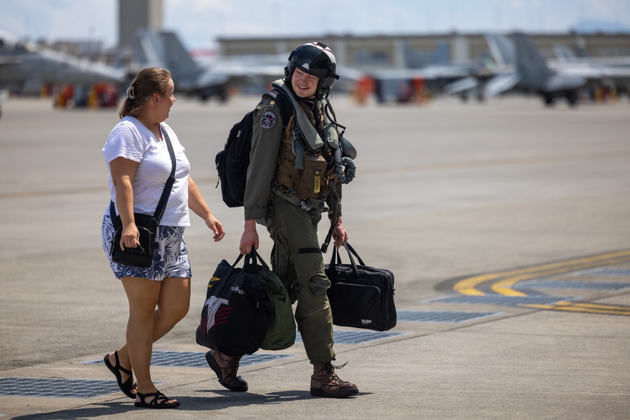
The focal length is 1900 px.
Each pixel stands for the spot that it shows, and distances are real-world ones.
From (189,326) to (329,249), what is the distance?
24.4 ft

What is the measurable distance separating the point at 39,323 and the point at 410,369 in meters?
3.69

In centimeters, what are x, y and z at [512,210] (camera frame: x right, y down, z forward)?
(301, 1, 2887)

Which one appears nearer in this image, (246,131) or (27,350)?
(246,131)

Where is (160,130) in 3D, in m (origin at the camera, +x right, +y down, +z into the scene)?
(-0.84, -0.43, 10.30)

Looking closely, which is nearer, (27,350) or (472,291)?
(27,350)

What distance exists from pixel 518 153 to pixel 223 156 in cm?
4182

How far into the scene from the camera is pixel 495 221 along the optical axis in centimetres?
2637

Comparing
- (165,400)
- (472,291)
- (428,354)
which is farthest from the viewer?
(472,291)

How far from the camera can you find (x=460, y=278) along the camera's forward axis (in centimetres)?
1847

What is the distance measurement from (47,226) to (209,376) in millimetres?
13771

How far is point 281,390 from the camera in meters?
10.7

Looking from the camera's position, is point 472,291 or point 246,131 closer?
point 246,131

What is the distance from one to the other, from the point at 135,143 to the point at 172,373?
2.23m

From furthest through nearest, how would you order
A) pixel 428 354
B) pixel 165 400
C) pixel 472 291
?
pixel 472 291
pixel 428 354
pixel 165 400

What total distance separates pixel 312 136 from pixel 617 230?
15.0 m

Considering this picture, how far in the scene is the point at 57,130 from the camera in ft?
235

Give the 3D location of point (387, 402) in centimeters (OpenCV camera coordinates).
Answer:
(39, 103, 1022)

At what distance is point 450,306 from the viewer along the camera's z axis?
15.8m

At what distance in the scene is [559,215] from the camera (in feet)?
90.8

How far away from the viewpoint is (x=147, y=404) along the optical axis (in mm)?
9930

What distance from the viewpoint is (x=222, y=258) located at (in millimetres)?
20000

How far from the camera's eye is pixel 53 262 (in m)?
19.6
